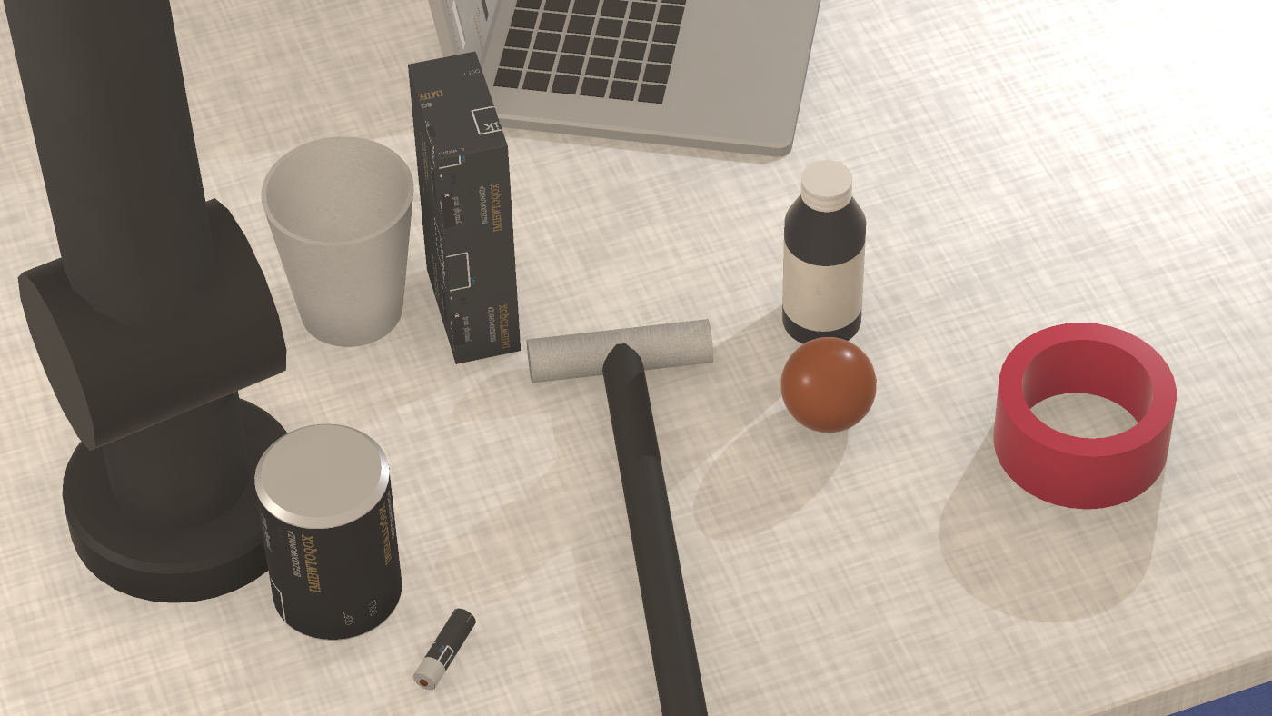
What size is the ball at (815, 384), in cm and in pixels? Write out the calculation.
Physical span ≈ 5.6 cm
Opposite edges: (780, 384), (876, 384)
Span in the image = 876 − 780 = 96 px
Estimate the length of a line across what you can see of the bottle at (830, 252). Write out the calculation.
Physical span ≈ 4.8 cm
Opposite edges: (783, 251), (864, 253)
Span in the image = √((864 − 783)² + (253 − 251)²) = 81 px
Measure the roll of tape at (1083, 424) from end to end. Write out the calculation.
Physical span ≈ 11.3 cm
Opposite edges: (1075, 508), (1094, 324)
Span in the image = √((1094 − 1075)² + (508 − 324)²) = 185 px
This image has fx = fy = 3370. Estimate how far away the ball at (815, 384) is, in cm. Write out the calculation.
Distance from the camera = focal length × physical span ÷ span in the image = 3370 × 5.6 ÷ 96 = 196.6 cm
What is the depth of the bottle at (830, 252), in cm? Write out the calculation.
Distance from the camera = focal length × physical span ÷ span in the image = 3370 × 4.8 ÷ 81 = 199.7 cm
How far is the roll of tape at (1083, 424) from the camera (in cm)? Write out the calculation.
Distance from the camera = focal length × physical span ÷ span in the image = 3370 × 11.3 ÷ 185 = 205.8 cm
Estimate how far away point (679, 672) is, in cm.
185.6
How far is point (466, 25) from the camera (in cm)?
215.6
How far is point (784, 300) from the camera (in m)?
2.040
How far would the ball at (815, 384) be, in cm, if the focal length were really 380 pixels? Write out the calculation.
Distance from the camera = focal length × physical span ÷ span in the image = 380 × 5.6 ÷ 96 = 22.2 cm
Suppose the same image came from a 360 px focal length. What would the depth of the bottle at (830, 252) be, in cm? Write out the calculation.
Distance from the camera = focal length × physical span ÷ span in the image = 360 × 4.8 ÷ 81 = 21.3 cm
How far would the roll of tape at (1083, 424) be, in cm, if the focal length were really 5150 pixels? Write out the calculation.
Distance from the camera = focal length × physical span ÷ span in the image = 5150 × 11.3 ÷ 185 = 314.6 cm
